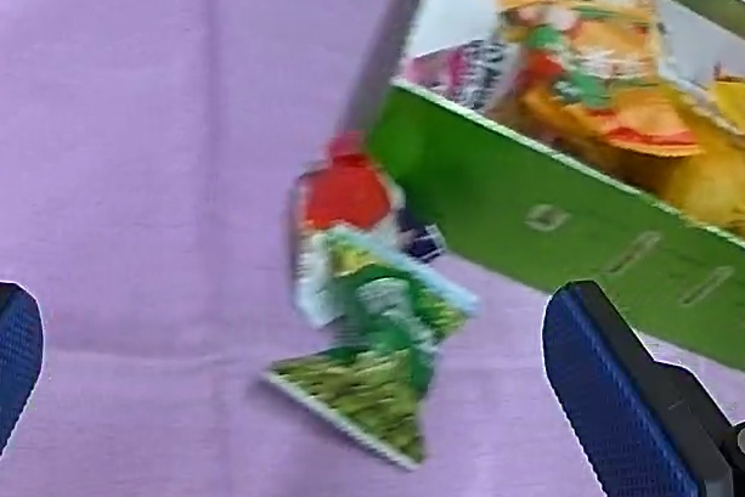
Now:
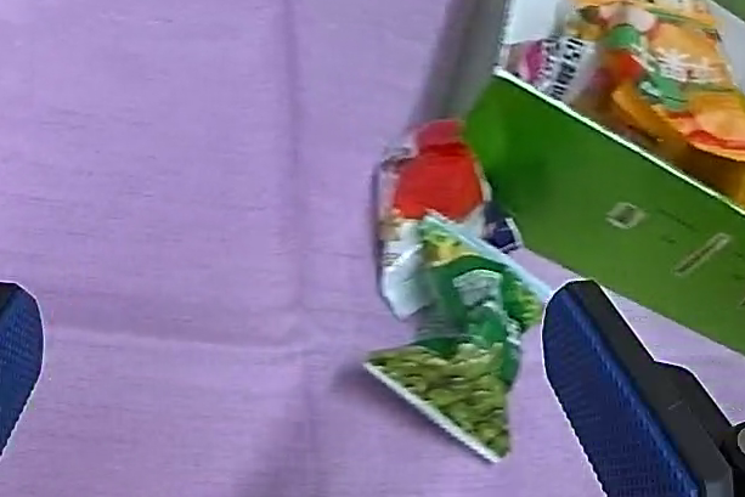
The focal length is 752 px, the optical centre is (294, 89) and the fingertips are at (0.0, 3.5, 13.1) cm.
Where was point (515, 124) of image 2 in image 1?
[431, 131]
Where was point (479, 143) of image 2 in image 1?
[386, 153]
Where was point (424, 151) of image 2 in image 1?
[335, 162]
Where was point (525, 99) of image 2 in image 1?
[428, 106]
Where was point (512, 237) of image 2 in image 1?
[434, 245]
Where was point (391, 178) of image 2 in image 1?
[306, 190]
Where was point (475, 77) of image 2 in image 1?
[384, 87]
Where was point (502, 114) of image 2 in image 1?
[416, 122]
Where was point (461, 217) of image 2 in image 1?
[369, 227]
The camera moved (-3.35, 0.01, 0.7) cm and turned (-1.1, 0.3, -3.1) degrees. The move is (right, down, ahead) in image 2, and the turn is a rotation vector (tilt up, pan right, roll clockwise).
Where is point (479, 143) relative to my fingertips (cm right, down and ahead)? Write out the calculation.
In image 1: (386, 153)
Lens distortion: small
With the camera's turn undone = (386, 153) rotated by (1.1, -0.3, 3.1) degrees = (379, 143)
Disparity in x = 379 - 479 = -100 px
Pixels from centre = 379 - 294 = 85 px
Depth = (focal length * move right - pixels from centre * move ahead) / disparity = (752 * (-3.35) - 85 * 0.7) / (-100) = (-2519.2 - 59.5) / (-100) = -2578.7 / (-100) = 25.8 cm
Right of the camera ~ 6.5 cm
Down from the camera ~ 1.9 cm
From the fingertips = (right, down, depth) - fingertips = (6.5, 1.9, 25.8) - (0.0, 3.5, 13.1) = (6.5, -1.6, 12.7) cm
Would the fingertips close on that exact spot? no
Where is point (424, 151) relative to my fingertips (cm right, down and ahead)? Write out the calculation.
In image 1: (335, 162)
Lens distortion: small
With the camera's turn undone = (335, 162) rotated by (1.1, -0.3, 3.1) degrees = (327, 149)
Disparity in x = 327 - 424 = -97 px
Pixels from centre = 327 - 294 = 33 px
Depth = (focal length * move right - pixels from centre * move ahead) / disparity = (752 * (-3.35) - 33 * 0.7) / (-97) = (-2519.2 - 23.1) / (-97) = -2542.3 / (-97) = 26.2 cm
Right of the camera = (x - centre x) * depth / focal length = (424 - 294) * 26.2 / 752 = 4.5 cm
Down from the camera = (y - centre y) * depth / focal length = (151 - 89) * 26.2 / 752 = 2.2 cm
From the fingertips = (right, down, depth) - fingertips = (4.5, 2.2, 26.2) - (0.0, 3.5, 13.1) = (4.5, -1.3, 13.1) cm
Would the fingertips close on that exact spot? no
